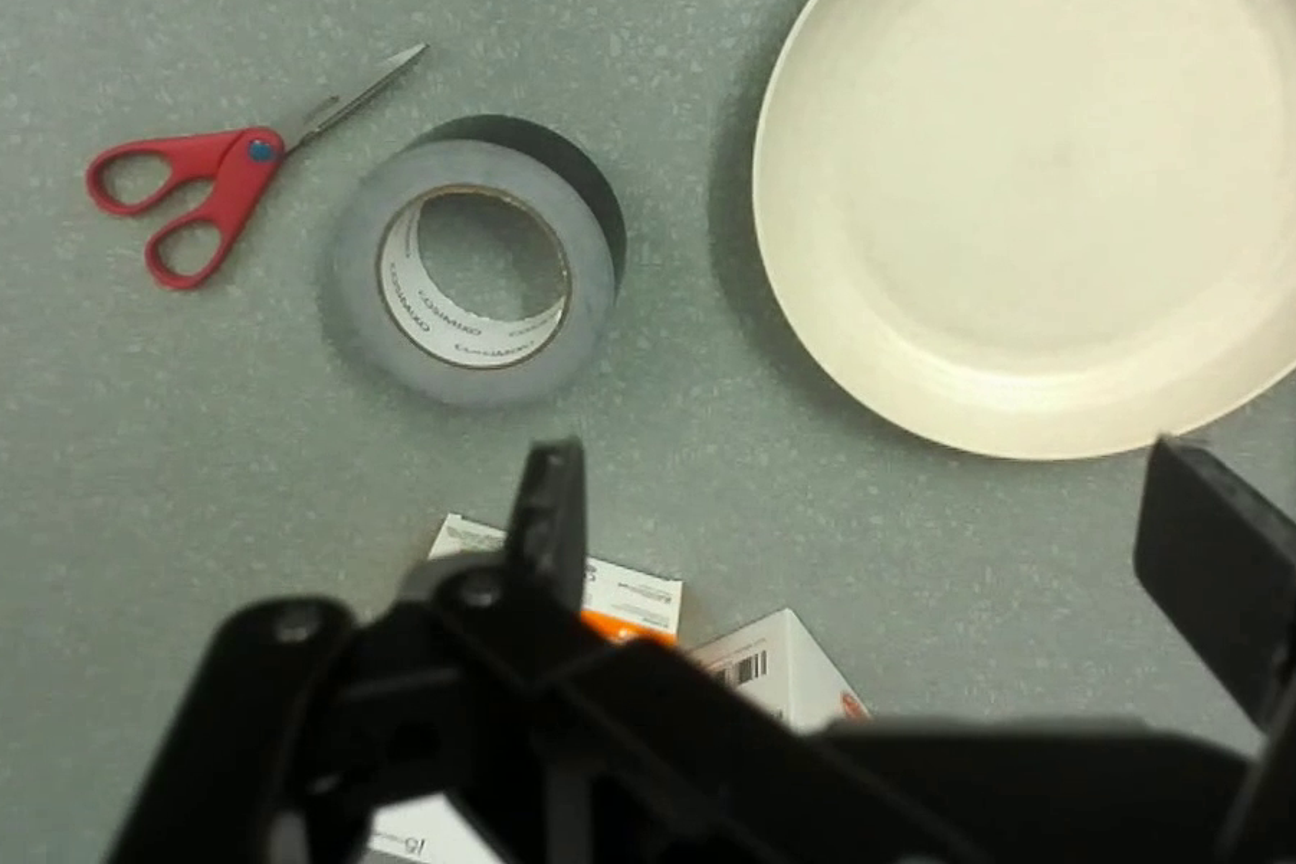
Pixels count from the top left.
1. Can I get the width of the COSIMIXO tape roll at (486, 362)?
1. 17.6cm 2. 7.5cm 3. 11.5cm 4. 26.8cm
3.
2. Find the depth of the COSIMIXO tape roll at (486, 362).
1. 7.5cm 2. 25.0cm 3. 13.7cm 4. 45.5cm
4.
